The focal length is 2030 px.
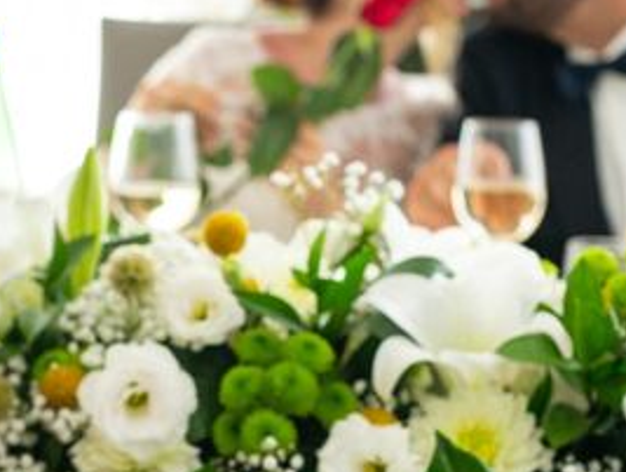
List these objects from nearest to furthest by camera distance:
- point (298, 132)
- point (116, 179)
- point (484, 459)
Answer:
point (484, 459)
point (116, 179)
point (298, 132)

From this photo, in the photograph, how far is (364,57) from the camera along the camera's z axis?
105 inches

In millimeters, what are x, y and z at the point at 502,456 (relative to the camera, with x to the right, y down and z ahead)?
(85, 99, 921)

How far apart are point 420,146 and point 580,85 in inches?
9.2

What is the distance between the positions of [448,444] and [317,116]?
5.52 feet

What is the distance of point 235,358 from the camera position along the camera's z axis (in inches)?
39.0

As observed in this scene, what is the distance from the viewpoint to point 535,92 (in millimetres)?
2862

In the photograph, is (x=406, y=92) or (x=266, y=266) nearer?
(x=266, y=266)

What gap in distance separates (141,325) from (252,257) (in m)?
0.07

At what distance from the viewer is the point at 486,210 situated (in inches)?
64.8

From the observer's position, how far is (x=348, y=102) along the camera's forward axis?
99.8 inches

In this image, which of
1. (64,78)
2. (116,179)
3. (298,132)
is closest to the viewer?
(116,179)

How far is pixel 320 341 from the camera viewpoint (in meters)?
0.96

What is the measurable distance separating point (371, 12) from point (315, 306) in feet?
5.76

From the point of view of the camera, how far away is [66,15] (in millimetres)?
3695

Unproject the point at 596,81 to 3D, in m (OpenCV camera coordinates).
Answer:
(0.39, -0.21, 2.82)

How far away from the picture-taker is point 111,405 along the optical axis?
36.4 inches

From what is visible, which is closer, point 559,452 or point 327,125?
point 559,452

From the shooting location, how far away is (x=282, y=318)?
0.98 metres

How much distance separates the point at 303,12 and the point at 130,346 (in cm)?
215

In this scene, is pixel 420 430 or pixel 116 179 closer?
pixel 420 430

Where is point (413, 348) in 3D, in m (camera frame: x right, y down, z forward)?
(0.05, 0.05, 0.93)

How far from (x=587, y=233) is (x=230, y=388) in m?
1.87
